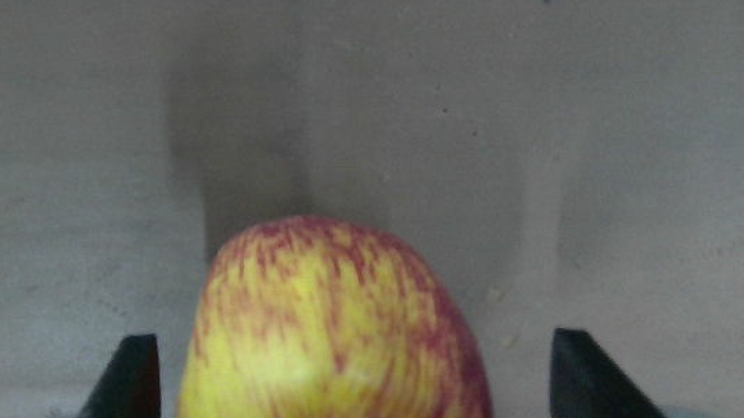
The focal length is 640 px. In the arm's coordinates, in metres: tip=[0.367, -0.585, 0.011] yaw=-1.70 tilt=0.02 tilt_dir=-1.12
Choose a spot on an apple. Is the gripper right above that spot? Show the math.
Apple: pixel (333, 343)
Going straight down, the gripper lands at: (348, 332)
Error right in the image ≈ -0.007 m
Error up in the image ≈ 0.025 m
Image right, in the arm's axes = (cos(yaw), sin(yaw)) = (cos(-1.70), sin(-1.70)) = (-0.129, -0.992)
Image up, in the arm's axes = (-sin(yaw), cos(yaw)) = (0.992, -0.129)
Move = error right × image right + error up × image up = -0.007 × (-0.129, -0.992) + 0.025 × (0.992, -0.129) = (0.026, 0.004) m
New position = tip + move = (0.367, -0.585) + (0.026, 0.004) = (0.393, -0.581) m
Distance to move = √(0.026² + 0.004²) = 0.026 m
Lined up (within 0.02 m)? 0.026 ≥ 0.02, so no
